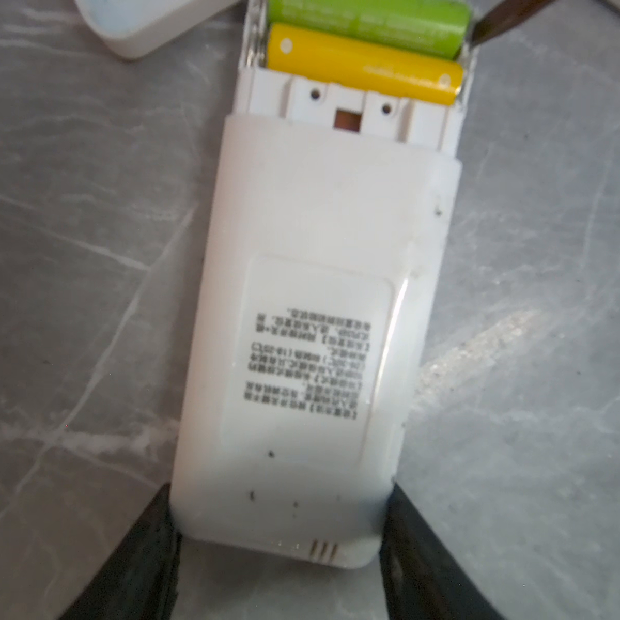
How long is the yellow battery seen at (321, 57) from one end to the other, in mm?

Approximately 42 mm

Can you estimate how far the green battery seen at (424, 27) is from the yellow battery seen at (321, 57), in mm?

Approximately 23 mm

